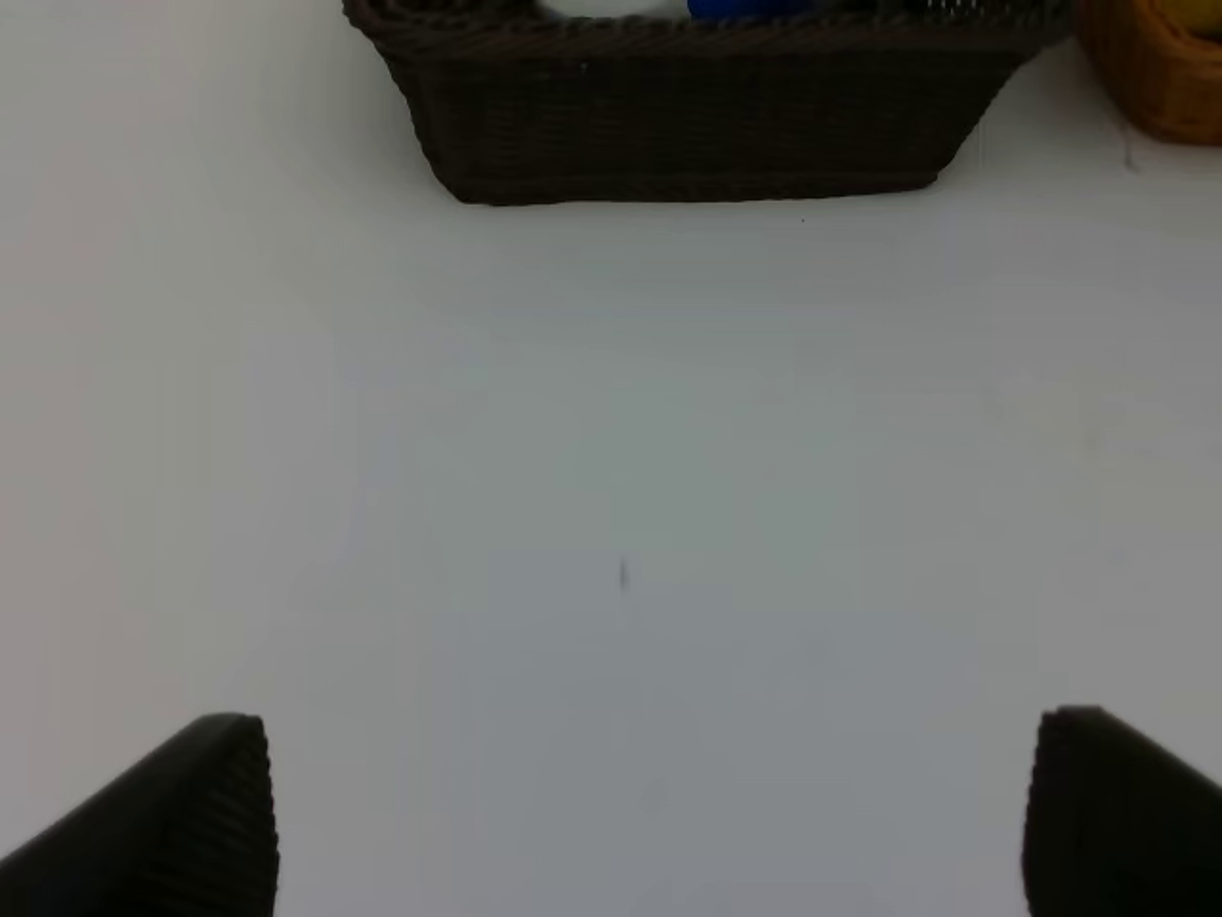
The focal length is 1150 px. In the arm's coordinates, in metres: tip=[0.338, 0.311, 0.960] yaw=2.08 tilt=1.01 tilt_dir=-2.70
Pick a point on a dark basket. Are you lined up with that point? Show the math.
Dark basket: at (707, 127)
Where the gripper would land if lowered straight down: below the image
Offset right in the image ≈ 0.061 m
Offset up in the image ≈ 0.359 m
Image right, in the arm's axes = (cos(yaw), sin(yaw)) = (cos(2.08), sin(2.08)) = (-0.487, 0.873)
Image up, in the arm's axes = (-sin(yaw), cos(yaw)) = (-0.873, -0.487)
Move = offset right * image right + offset up * image up = 0.061 * (-0.487, 0.873) + 0.359 * (-0.873, -0.487) = (-0.343, -0.122) m
New position = tip + move = (0.338, 0.311) + (-0.343, -0.122) = (-0.005, 0.189) m
Length of the move = sqrt((-0.343)^2 + (-0.122)^2) = 0.364 m
Lined up (within 0.02 m)? 0.364 >= 0.02, so no
